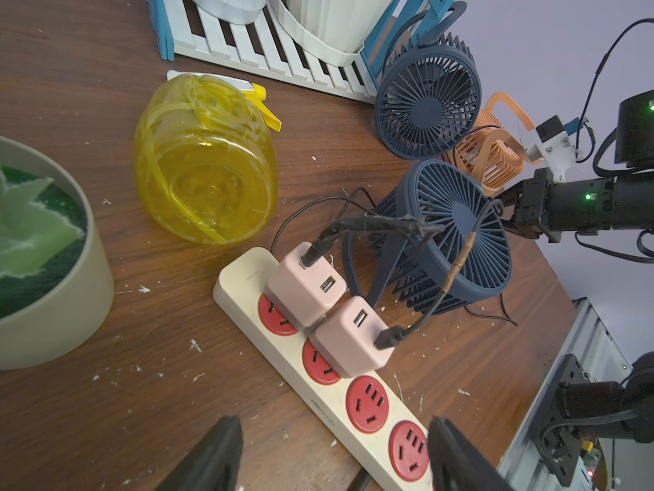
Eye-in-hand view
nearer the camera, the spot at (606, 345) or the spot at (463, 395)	the spot at (463, 395)
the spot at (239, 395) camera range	19.6 cm
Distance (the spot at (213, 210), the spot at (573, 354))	57.7 cm
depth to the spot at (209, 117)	17.5 cm
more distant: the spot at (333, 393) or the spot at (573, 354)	the spot at (573, 354)
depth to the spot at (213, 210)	19.0 cm
